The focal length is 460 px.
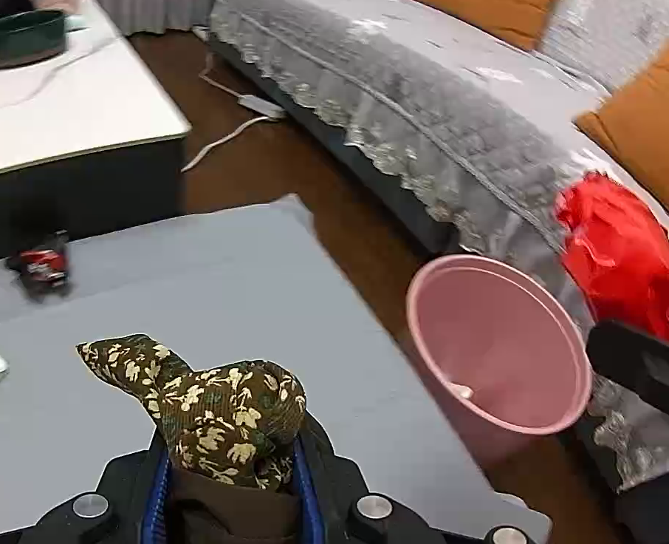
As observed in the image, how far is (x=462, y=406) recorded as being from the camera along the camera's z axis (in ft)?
1.33

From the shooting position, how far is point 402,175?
0.92 m

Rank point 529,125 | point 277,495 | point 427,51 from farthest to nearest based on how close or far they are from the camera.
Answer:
1. point 427,51
2. point 529,125
3. point 277,495

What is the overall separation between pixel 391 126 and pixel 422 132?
0.284ft

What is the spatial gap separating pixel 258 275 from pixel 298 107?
0.91m

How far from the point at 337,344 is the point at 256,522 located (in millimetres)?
297

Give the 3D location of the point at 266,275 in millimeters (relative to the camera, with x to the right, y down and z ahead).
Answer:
(-62, 3, 414)

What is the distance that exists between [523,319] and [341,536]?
57.7 centimetres

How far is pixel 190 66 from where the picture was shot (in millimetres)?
1594

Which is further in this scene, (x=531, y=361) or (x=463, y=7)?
(x=463, y=7)

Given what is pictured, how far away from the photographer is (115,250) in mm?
390

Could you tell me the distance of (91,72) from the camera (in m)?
0.47

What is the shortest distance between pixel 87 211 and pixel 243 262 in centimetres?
15.7

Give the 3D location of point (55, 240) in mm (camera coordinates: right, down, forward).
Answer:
(-255, -33, 362)

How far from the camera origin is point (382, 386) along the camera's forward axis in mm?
358

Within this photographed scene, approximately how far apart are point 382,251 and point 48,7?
0.84 metres

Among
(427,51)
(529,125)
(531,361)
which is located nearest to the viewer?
(531,361)

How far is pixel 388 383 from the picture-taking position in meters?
0.36

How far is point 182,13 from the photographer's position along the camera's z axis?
1897 millimetres

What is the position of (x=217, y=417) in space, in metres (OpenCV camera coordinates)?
(-0.023, 0.029, 0.086)

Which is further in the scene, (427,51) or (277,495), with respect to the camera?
(427,51)

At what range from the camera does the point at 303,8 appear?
1.04 metres

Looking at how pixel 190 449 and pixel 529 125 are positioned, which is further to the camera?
pixel 529 125
